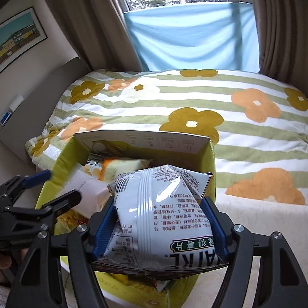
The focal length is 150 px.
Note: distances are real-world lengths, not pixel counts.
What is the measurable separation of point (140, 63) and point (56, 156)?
113.0 centimetres

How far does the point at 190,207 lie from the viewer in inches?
3.43

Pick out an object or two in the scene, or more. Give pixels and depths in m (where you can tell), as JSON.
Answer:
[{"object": "striped flower quilt", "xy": [229, 113], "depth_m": 0.620}, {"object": "blue sheet", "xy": [194, 35]}, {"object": "silver chip bag", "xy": [161, 213], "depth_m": 0.083}]

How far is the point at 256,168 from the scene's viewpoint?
429mm

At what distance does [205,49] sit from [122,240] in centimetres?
139.7

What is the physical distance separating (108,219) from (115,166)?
0.538 feet

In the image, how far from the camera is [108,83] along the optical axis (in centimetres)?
108.7

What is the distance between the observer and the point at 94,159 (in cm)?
30.4

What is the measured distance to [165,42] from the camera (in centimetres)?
102.1

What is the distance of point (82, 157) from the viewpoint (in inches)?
12.85

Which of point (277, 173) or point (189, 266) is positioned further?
point (277, 173)

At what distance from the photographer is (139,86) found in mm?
937

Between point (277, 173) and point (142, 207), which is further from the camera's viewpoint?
point (277, 173)

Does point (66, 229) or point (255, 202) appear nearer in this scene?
point (66, 229)

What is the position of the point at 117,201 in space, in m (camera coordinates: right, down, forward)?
(-0.026, 0.034, 0.099)

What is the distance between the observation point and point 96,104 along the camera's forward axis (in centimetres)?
91.2

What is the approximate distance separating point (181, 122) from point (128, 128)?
26.7cm

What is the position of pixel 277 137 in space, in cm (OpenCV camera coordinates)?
(56.0, -8.5, 48.1)
